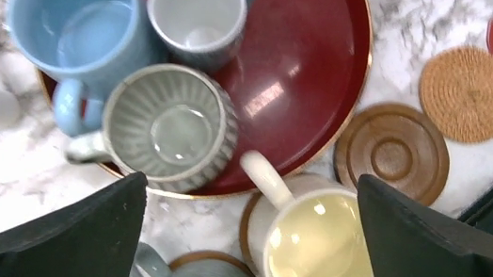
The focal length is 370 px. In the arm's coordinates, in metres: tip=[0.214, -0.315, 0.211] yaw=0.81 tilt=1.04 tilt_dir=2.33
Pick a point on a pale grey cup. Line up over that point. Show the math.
Pale grey cup: pixel (169, 126)
Going straight down, the gripper lands at: (242, 190)
Gap right in the image ≈ -0.067 m
Gap up in the image ≈ 0.057 m
Image right, in the arm's axes = (cos(yaw), sin(yaw)) = (cos(0.81), sin(0.81)) = (0.689, 0.724)
Image up, in the arm's axes = (-sin(yaw), cos(yaw)) = (-0.724, 0.689)
Move = gap right × image right + gap up × image up = -0.067 × (0.689, 0.724) + 0.057 × (-0.724, 0.689) = (-0.087, -0.009) m
New position = tip + move = (0.214, -0.315) + (-0.087, -0.009) = (0.127, -0.324) m
Length of the move = √((-0.087)² + (-0.009)²) = 0.087 m
Lined up to begin with (within 0.02 m)? 0.087 ≥ 0.02, so no
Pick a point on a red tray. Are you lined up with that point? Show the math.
Red tray: pixel (295, 79)
Going straight down, the gripper lands at: (242, 190)
Gap right in the image ≈ 0.050 m
Gap up in the image ≈ 0.106 m
Image right, in the arm's axes = (cos(yaw), sin(yaw)) = (cos(0.81), sin(0.81)) = (0.689, 0.724)
Image up, in the arm's axes = (-sin(yaw), cos(yaw)) = (-0.724, 0.689)
Move = gap right × image right + gap up × image up = 0.050 × (0.689, 0.724) + 0.106 × (-0.724, 0.689) = (-0.042, 0.109) m
New position = tip + move = (0.214, -0.315) + (-0.042, 0.109) = (0.172, -0.206) m
Length of the move = √((-0.042)² + 0.109²) = 0.117 m
Lined up (within 0.02 m)? 0.117 ≥ 0.02, so no
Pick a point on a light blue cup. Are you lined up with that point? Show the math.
Light blue cup: pixel (78, 22)
Going straight down, the gripper lands at: (242, 190)
Gap right in the image ≈ -0.152 m
Gap up in the image ≈ 0.151 m
Image right, in the arm's axes = (cos(yaw), sin(yaw)) = (cos(0.81), sin(0.81)) = (0.689, 0.724)
Image up, in the arm's axes = (-sin(yaw), cos(yaw)) = (-0.724, 0.689)
Move = gap right × image right + gap up × image up = -0.152 × (0.689, 0.724) + 0.151 × (-0.724, 0.689) = (-0.214, -0.006) m
New position = tip + move = (0.214, -0.315) + (-0.214, -0.006) = (0.000, -0.321) m
Length of the move = √((-0.214)² + (-0.006)²) = 0.214 m
Lined up (within 0.02 m)? 0.214 ≥ 0.02, so no
